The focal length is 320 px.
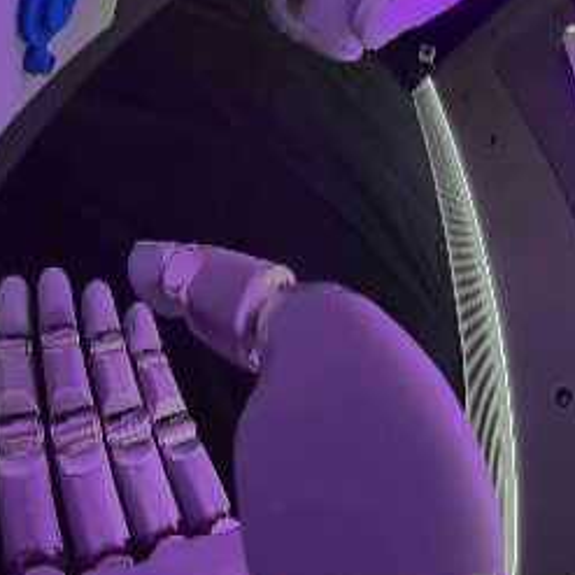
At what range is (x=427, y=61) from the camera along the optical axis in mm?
2531

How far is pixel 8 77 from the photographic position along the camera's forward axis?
15.6 cm

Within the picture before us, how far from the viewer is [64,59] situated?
0.745ft

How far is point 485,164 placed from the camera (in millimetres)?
1920

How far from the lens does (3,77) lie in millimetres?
151
